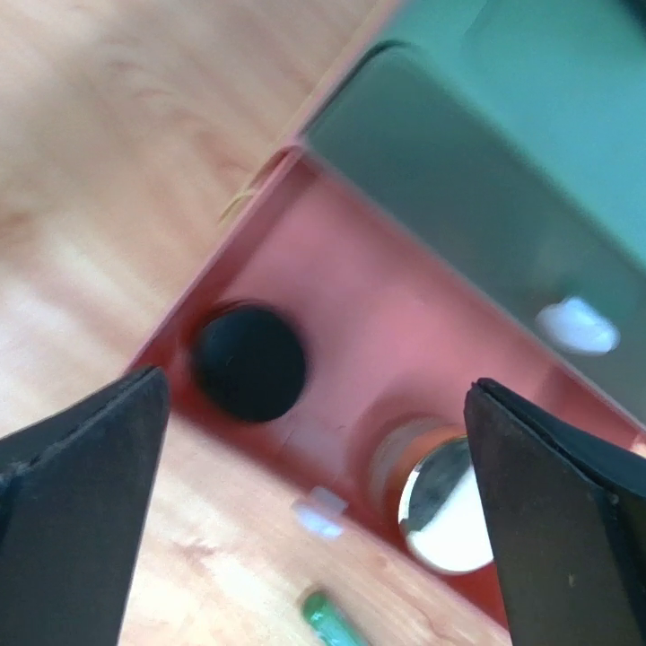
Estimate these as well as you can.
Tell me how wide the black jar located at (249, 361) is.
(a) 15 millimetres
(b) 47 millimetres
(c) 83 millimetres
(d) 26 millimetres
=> (b)
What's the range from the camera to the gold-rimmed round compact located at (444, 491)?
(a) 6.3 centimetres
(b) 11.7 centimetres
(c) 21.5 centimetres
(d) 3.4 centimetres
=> (c)
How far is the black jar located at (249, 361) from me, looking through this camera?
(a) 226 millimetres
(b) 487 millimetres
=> (a)
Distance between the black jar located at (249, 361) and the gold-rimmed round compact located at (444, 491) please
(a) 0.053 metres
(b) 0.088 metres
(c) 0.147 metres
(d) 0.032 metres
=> (b)
